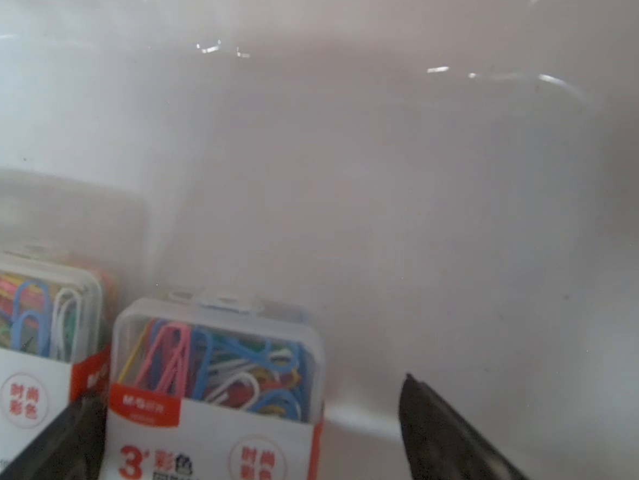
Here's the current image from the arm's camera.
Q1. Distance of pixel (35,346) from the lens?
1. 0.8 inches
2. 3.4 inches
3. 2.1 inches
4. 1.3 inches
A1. 2

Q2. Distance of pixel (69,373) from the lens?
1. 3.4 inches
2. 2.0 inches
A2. 1

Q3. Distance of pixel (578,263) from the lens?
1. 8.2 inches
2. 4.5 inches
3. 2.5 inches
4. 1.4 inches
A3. 2

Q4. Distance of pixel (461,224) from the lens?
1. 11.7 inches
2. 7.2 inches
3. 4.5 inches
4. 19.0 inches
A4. 3

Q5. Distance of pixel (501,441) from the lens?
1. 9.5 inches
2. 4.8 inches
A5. 2

